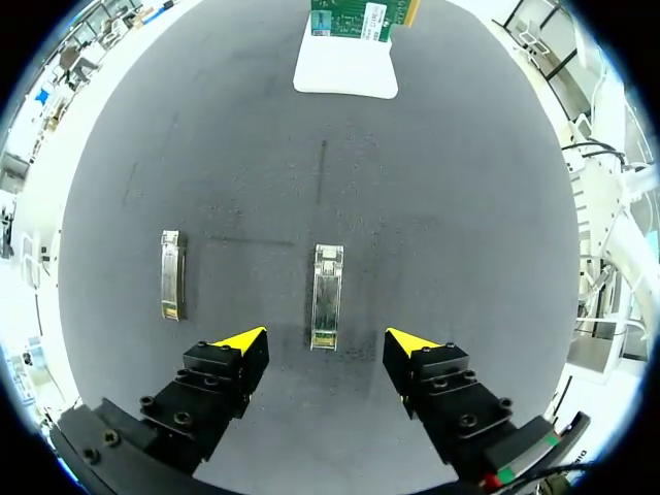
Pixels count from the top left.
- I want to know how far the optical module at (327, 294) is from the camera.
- roughly 115 mm
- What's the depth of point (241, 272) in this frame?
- roughly 119 mm
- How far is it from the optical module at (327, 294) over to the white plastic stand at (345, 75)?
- roughly 161 mm
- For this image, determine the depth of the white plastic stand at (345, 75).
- roughly 129 mm
